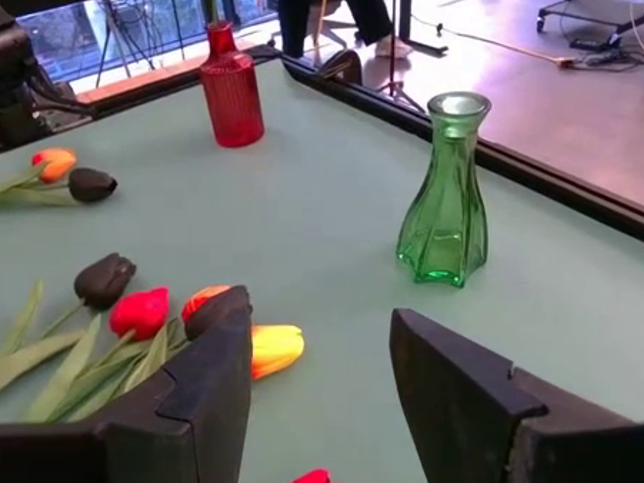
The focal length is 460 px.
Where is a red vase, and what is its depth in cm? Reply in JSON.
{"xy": [229, 72], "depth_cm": 48.0}
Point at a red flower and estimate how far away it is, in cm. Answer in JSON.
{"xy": [140, 310], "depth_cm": 32.2}
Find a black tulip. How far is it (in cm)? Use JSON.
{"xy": [102, 282], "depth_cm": 34.5}
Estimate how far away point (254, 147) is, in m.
0.525
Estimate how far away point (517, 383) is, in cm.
7.0
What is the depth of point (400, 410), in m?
0.266
